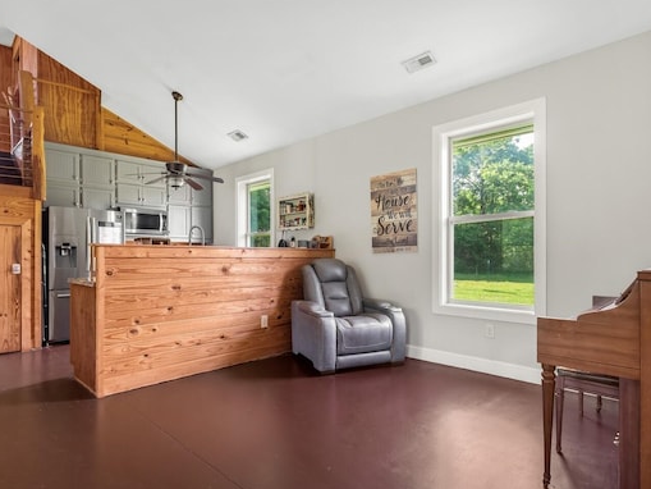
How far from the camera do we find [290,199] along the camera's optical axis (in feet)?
18.0

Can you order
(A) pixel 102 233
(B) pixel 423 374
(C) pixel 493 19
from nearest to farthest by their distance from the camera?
(C) pixel 493 19, (B) pixel 423 374, (A) pixel 102 233

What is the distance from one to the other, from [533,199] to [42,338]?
5.64 m

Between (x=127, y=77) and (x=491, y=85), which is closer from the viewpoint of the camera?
(x=491, y=85)

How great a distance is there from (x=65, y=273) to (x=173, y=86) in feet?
8.88

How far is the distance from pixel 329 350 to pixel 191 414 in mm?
1334

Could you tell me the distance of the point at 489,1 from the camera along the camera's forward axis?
282cm

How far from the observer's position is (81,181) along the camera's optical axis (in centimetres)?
549

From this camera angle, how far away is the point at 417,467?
2.01 m

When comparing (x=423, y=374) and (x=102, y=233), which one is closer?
(x=423, y=374)

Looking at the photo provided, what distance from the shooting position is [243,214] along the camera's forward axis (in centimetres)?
642

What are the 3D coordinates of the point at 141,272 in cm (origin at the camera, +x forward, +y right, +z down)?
(326, -155, 23)

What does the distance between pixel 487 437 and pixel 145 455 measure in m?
1.96

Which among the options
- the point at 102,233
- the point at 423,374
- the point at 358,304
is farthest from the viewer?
the point at 102,233

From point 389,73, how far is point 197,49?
1.94 m

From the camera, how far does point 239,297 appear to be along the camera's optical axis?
13.2 feet

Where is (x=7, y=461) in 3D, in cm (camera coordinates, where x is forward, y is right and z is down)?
(204, -169, 115)

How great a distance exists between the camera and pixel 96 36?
13.4 feet

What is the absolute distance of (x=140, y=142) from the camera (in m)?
6.24

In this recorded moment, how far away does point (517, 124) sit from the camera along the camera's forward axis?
359cm

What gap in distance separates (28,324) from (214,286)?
8.34ft

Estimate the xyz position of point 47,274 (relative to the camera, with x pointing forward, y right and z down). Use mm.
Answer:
(4818, -3463, 374)
